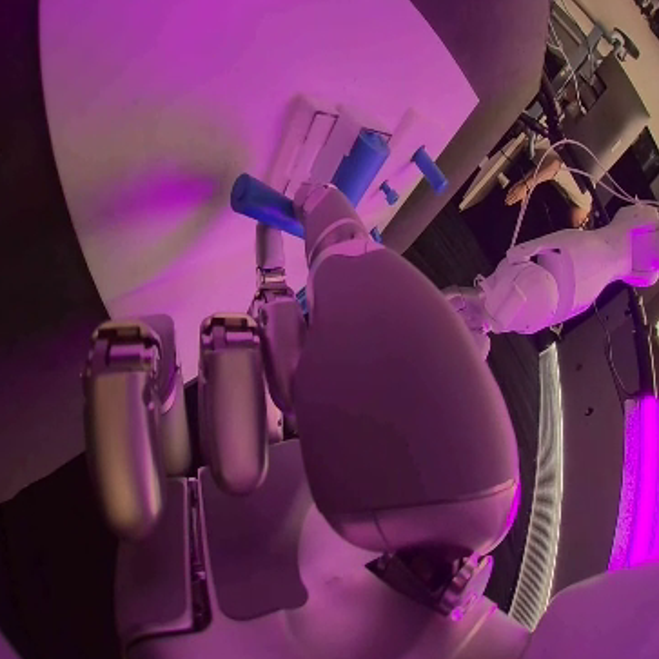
Could you estimate how far pixel 445,84 is from the camera? Give it in centimetres. 16.3
Tell which is farther away: pixel 133,256 or pixel 447,106. pixel 447,106
Pixel 245,146 and pixel 177,278: which of them is farther from the lens? pixel 177,278
Could you estimate how far pixel 280,117 is from the camera? Give it in centimetres. 10.5
